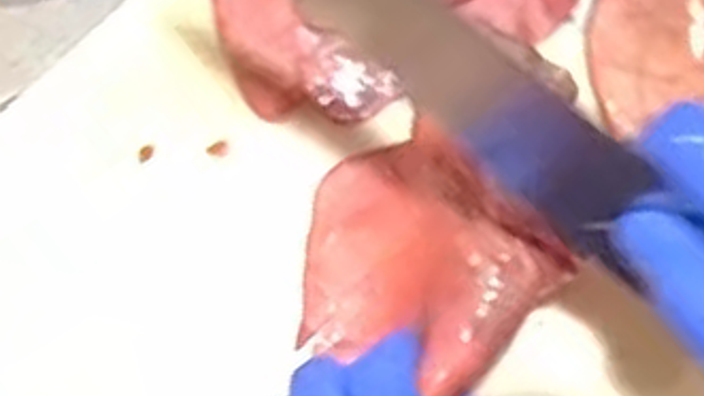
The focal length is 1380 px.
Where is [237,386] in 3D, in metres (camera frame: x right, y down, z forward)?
(-0.043, 0.071, 0.524)

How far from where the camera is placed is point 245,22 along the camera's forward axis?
55.0 cm

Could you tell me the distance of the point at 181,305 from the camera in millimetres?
534

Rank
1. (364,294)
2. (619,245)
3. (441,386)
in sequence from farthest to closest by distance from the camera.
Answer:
(364,294) → (441,386) → (619,245)

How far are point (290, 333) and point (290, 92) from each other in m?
0.093

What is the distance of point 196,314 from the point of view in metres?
0.533

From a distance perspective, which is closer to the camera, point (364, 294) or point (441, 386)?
point (441, 386)

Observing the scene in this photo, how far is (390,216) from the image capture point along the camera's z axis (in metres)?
0.513

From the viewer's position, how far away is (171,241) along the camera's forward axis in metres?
0.540

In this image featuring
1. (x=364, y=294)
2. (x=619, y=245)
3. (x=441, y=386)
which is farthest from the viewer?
(x=364, y=294)

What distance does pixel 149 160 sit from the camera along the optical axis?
0.546 metres

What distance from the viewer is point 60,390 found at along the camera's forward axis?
1.733 feet

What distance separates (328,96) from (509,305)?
0.395 feet

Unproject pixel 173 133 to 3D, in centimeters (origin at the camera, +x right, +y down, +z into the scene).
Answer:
(-7.0, -2.5, 54.7)

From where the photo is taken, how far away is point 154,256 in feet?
1.769

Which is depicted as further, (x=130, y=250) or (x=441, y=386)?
(x=130, y=250)

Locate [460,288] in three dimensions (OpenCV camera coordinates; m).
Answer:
(0.037, 0.031, 0.471)

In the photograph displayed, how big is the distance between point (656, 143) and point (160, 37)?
0.815 feet

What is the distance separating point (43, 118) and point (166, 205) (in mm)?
64

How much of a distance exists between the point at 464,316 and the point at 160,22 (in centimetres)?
18.3

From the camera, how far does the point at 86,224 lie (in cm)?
54.3

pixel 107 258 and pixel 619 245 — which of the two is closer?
pixel 619 245

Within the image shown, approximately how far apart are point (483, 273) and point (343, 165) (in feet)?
0.291
